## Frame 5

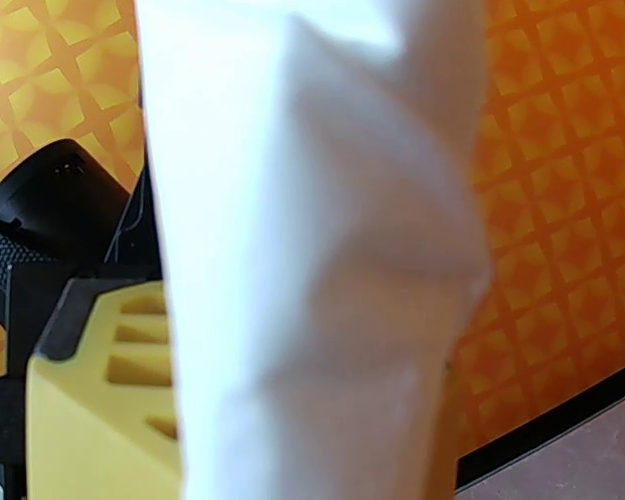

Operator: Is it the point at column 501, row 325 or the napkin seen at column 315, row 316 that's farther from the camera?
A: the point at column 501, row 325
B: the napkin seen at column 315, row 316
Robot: A
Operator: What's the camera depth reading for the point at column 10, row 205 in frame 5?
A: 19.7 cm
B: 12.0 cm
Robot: A
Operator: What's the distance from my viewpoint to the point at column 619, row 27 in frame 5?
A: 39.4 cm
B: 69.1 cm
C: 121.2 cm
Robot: B
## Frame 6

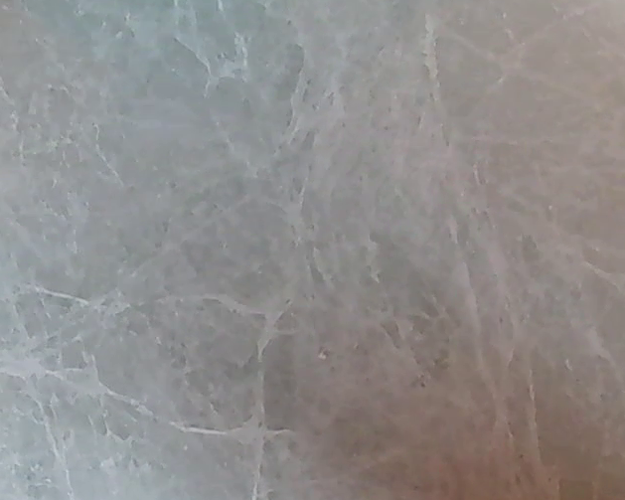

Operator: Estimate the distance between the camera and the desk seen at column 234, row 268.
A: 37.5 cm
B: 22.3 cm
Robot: B
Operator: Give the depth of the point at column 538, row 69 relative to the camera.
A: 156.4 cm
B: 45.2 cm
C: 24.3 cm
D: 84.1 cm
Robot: C
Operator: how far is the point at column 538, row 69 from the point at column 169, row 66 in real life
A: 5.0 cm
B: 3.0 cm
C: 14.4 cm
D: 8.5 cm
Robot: C
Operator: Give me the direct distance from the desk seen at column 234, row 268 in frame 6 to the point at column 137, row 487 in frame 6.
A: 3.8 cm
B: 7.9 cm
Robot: B
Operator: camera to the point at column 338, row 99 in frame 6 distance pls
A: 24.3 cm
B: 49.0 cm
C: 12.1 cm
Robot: A
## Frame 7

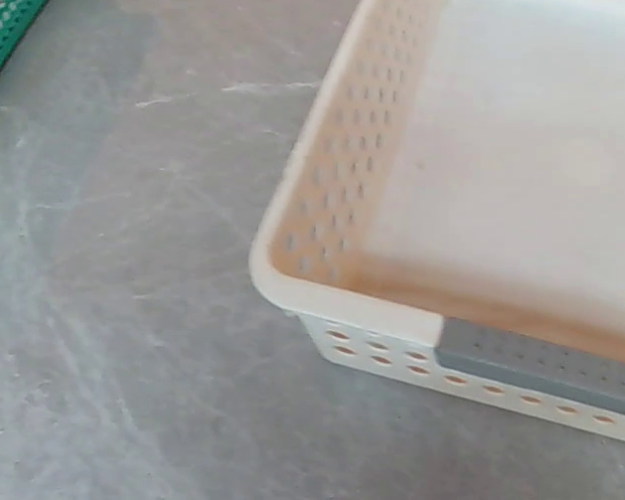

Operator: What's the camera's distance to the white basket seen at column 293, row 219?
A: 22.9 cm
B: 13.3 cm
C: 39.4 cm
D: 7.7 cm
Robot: A
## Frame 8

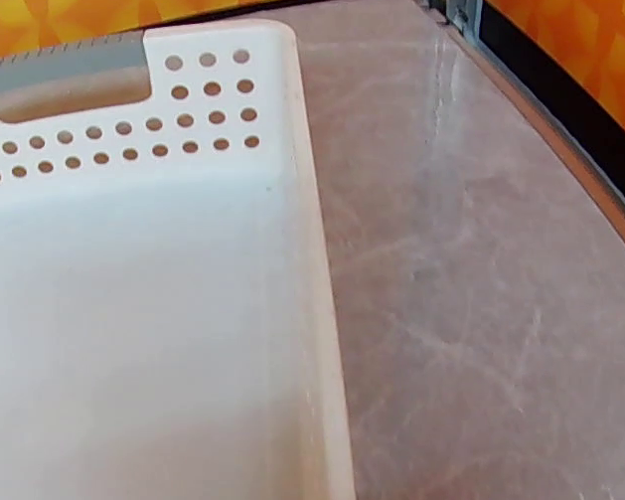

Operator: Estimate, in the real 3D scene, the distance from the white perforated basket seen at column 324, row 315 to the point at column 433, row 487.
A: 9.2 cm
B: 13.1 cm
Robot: A
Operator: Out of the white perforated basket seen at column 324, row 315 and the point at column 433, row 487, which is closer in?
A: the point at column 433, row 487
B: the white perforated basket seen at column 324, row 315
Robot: B
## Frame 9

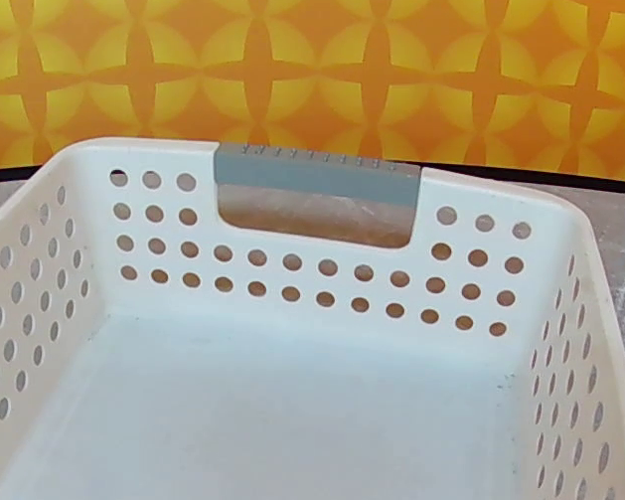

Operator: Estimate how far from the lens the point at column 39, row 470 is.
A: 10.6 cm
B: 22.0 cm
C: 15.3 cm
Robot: B
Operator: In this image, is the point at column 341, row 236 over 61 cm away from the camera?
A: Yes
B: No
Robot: B
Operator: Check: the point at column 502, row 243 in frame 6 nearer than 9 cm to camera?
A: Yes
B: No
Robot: B
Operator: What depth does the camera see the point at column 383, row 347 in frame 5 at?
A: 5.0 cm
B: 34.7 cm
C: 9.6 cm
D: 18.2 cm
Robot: A
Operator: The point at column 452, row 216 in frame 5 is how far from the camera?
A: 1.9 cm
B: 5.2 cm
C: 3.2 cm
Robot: B
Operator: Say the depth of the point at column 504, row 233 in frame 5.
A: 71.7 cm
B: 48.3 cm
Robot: A
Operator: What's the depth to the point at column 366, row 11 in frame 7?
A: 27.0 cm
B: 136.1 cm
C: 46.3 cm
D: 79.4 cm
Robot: A
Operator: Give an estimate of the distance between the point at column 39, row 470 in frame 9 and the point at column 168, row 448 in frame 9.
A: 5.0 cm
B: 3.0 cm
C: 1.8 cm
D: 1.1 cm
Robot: A
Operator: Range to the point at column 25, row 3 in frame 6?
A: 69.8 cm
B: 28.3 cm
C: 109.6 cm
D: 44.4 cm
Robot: B
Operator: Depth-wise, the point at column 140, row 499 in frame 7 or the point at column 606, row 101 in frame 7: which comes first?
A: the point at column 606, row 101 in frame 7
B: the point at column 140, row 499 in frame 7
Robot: B
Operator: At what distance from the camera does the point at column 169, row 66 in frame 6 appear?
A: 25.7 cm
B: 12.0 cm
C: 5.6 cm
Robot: A
